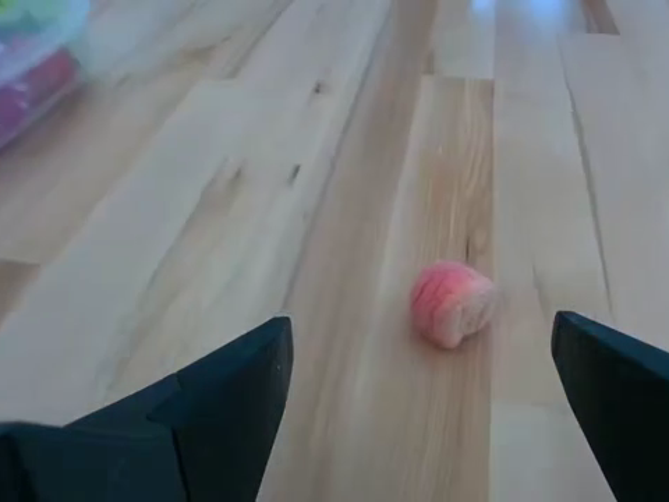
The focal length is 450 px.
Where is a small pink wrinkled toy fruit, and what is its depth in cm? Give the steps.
Location: (453, 293)
Edges: (414, 284), (486, 324)
Apparent size = √((486 - 414)² + (324 - 284)²) = 82 px
Real size ≈ 2.8 cm
Distance from the camera = focal length · real size / apparent size = 450 · 2.8 / 82 = 15.4 cm
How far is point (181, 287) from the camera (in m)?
0.173
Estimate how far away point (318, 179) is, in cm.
21.4
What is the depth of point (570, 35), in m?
0.314
